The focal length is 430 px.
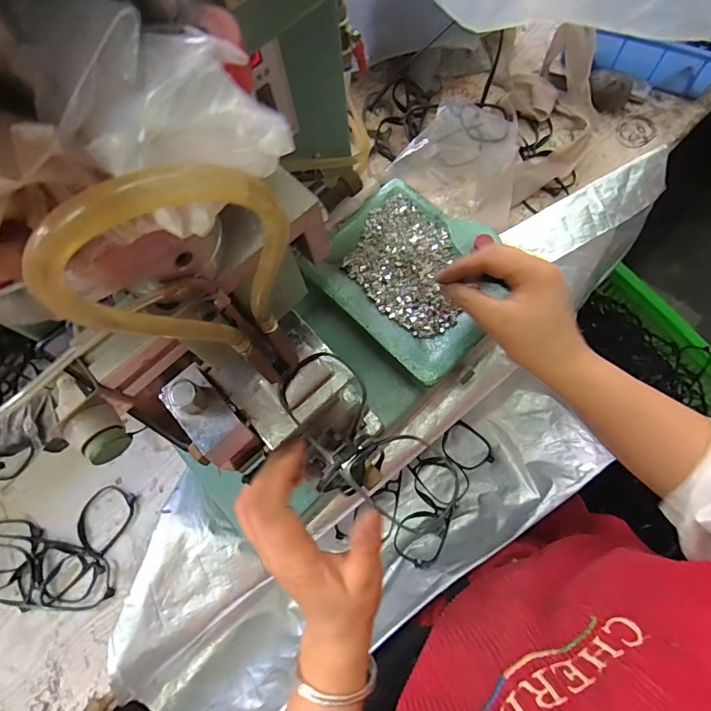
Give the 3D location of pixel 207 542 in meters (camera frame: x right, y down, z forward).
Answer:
(-0.139, 0.176, 0.409)

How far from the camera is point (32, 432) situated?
7.73 inches

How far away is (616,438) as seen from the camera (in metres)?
0.347

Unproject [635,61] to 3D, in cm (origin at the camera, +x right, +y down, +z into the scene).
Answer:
(35.3, -37.0, 54.9)

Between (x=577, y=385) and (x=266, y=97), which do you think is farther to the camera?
(x=577, y=385)

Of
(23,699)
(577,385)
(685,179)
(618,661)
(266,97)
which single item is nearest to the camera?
(618,661)

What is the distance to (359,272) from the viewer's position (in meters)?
0.445

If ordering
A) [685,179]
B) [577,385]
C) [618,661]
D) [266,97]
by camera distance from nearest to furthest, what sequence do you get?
[618,661] < [266,97] < [577,385] < [685,179]

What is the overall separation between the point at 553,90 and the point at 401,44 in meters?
0.206

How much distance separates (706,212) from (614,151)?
1039 mm

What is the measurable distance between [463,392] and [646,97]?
46.3cm

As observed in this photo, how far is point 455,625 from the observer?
0.999ft

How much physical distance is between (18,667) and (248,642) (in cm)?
21.2

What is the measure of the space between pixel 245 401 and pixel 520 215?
0.412 meters

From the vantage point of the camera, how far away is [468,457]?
523 mm

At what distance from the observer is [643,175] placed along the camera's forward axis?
489mm

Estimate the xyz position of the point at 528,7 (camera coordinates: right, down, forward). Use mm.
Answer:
(179, -361, 451)

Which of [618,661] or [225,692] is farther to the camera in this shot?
[225,692]

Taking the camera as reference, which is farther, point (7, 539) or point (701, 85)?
point (701, 85)

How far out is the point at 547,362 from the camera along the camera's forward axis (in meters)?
0.334

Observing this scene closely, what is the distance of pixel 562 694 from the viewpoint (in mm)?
224

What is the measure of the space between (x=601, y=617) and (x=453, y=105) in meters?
0.528

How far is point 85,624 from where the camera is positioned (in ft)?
1.360
